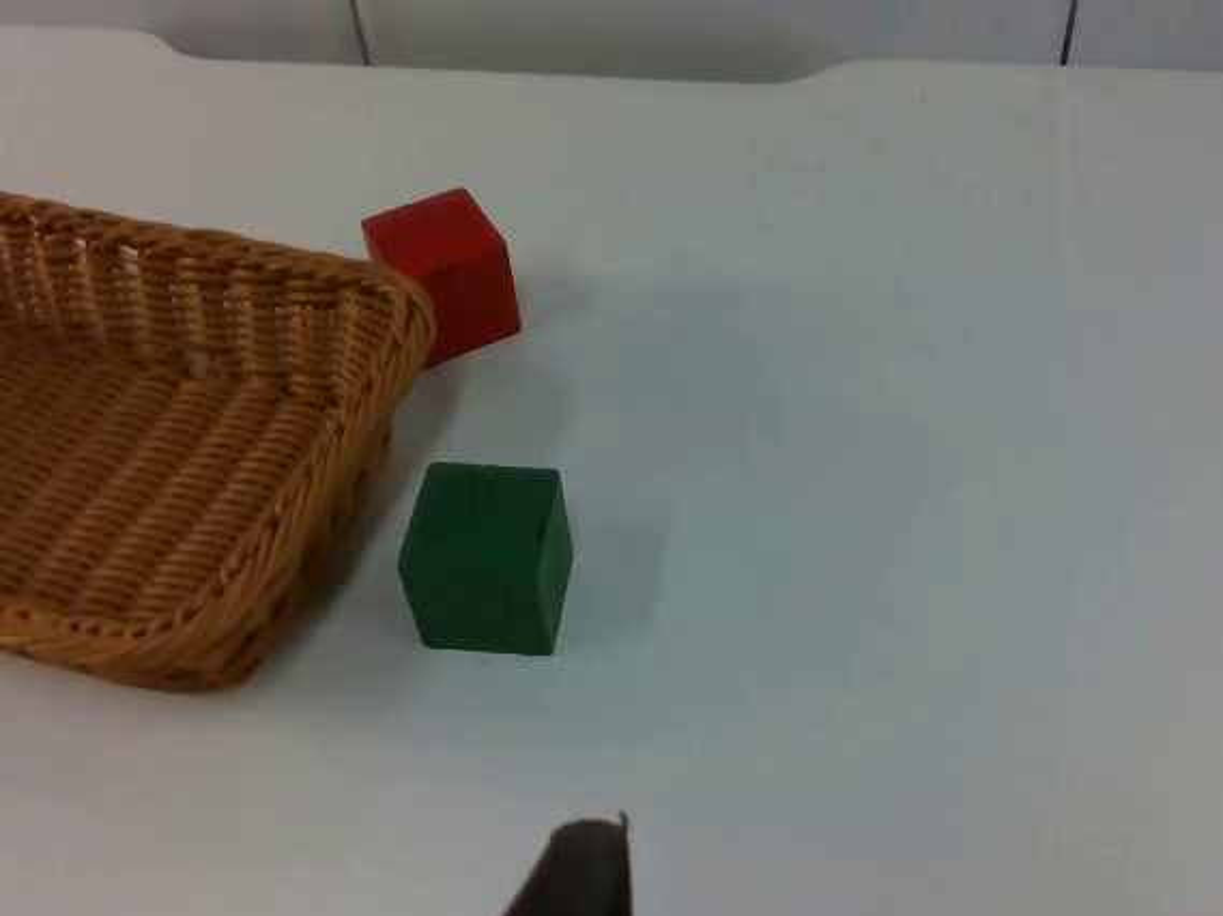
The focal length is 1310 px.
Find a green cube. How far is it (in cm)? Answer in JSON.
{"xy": [488, 557], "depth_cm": 44.4}
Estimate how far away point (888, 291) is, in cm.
60.0
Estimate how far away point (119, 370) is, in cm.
56.9
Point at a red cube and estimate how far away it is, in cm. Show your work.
Pixel: (441, 269)
Edges: (419, 200), (476, 348)
Apparent size = sqrt((476 - 419)^2 + (348 - 200)^2) = 159 px
Physical size: about 6.7 cm
Distance from the camera = focal length * physical size / apparent size = 1310 * 6.7 / 159 = 55.2 cm
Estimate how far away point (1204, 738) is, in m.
0.442
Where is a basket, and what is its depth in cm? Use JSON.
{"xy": [323, 325], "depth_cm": 53.2}
